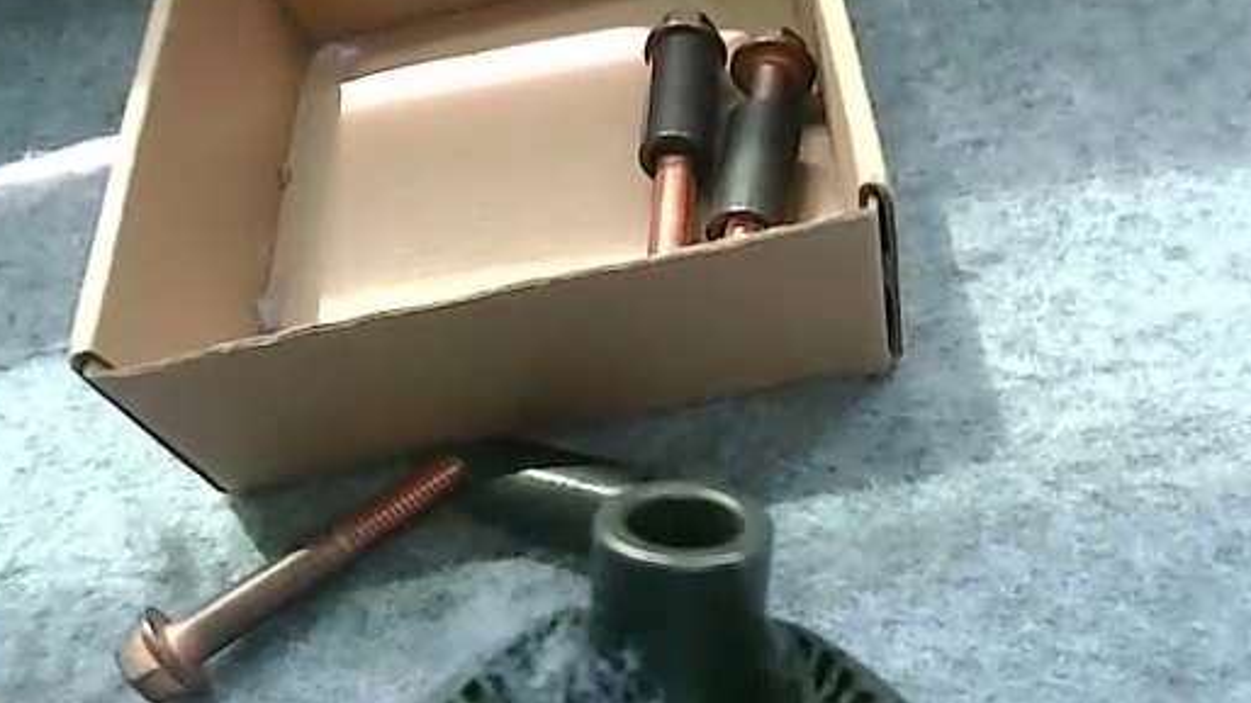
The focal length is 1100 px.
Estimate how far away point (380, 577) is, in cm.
22.5
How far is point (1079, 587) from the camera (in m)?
0.199
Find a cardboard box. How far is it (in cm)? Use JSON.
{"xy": [368, 254], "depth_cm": 27.1}
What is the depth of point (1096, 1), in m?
0.276
